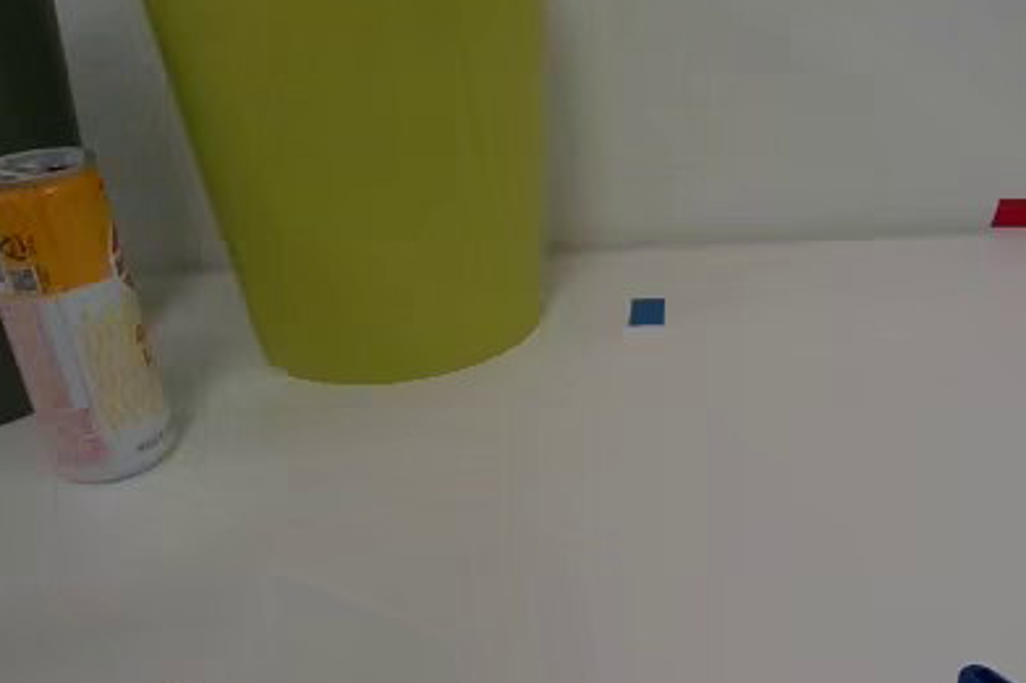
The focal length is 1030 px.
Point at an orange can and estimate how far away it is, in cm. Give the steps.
Pixel: (45, 242)
Endpoints: (20, 156), (121, 478)
Size in the image = √((121 - 20)² + (478 - 156)²) = 337 px
True size ≈ 13.9 cm
Distance from the camera = focal length · true size / size in the image = 1030 · 13.9 / 337 = 42.5 cm
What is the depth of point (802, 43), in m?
0.602
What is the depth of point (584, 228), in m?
0.668
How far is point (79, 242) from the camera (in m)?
0.402
